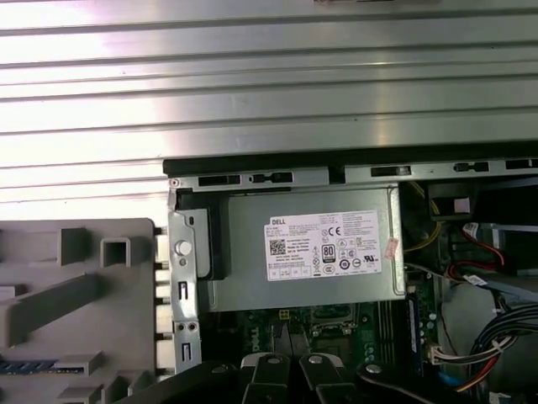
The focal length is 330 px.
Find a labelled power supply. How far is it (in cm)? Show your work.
Location: (311, 253)
Opposite edges: (171, 246), (399, 231)
Span in pixels = sqrt((399 - 171)^2 + (246 - 231)^2) = 228 px
Physical span: about 15.1 cm
Distance = focal length * physical span / span in pixels = 330 * 15.1 / 228 = 21.9 cm
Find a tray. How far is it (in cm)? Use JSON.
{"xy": [76, 295], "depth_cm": 33.0}
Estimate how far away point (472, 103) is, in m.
0.394
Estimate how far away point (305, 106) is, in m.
0.388
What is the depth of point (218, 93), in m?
0.386
